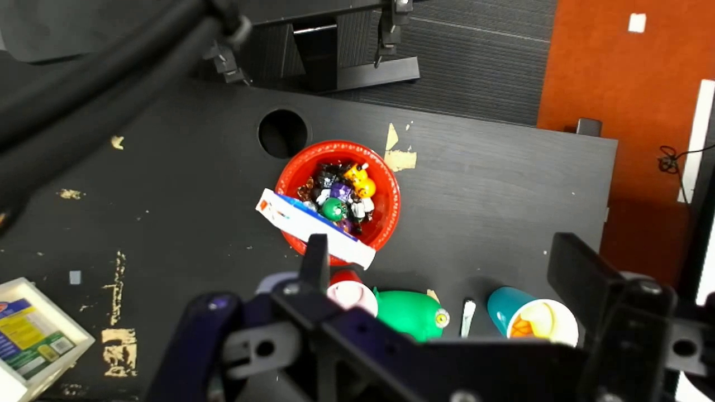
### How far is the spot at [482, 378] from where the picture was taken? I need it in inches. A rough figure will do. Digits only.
3

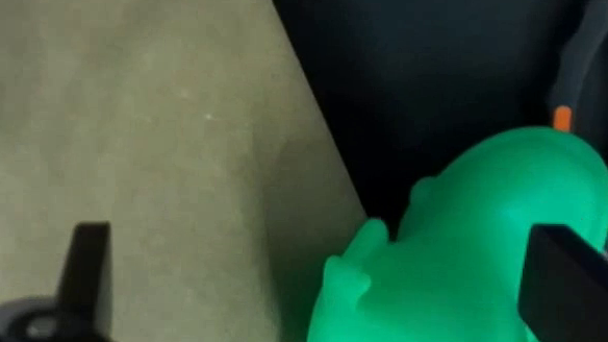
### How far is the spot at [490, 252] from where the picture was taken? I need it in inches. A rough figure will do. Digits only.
11

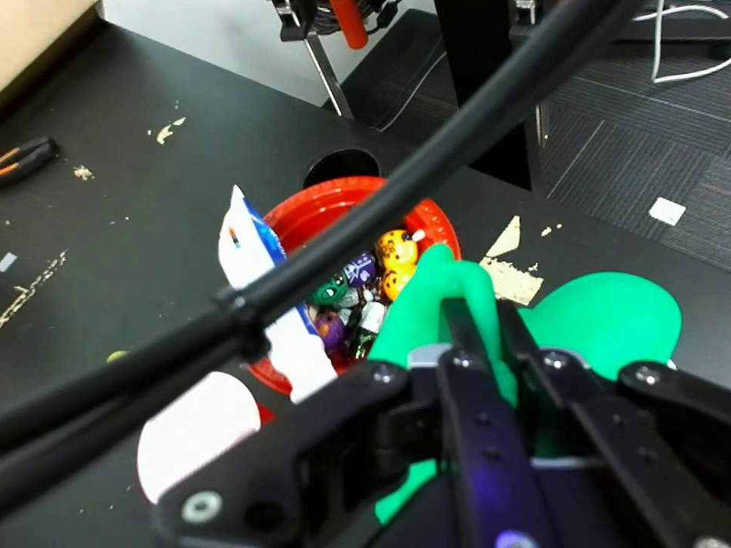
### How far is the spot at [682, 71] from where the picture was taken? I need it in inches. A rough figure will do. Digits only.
53

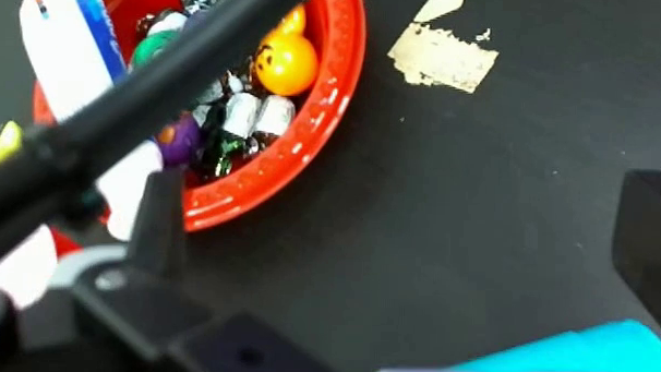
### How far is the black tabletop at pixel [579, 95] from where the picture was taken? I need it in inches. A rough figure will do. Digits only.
14

